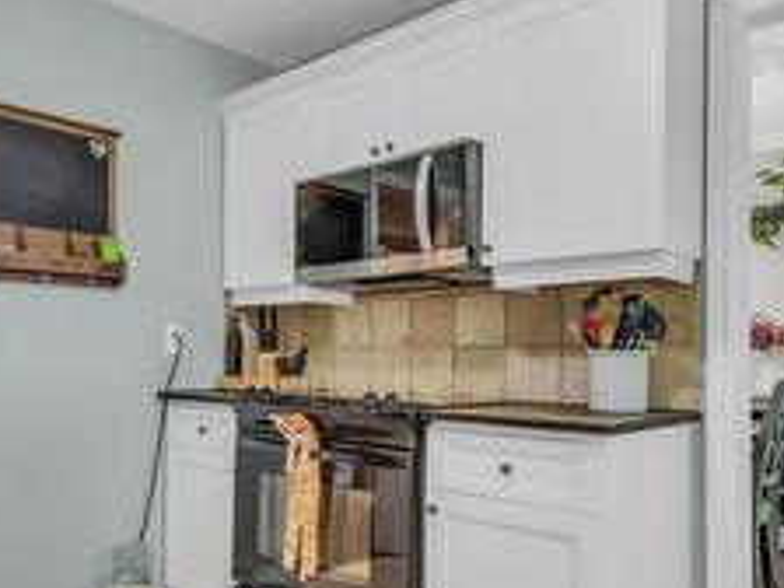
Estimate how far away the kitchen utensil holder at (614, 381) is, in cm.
215.0
